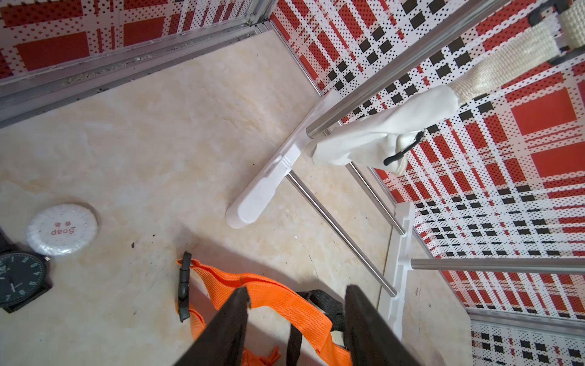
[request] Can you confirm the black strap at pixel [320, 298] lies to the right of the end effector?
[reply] yep
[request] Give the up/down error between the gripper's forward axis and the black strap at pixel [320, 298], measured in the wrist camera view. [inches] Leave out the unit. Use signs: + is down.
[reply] +8.8
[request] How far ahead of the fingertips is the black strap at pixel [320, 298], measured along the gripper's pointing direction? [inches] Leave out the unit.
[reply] 6.2
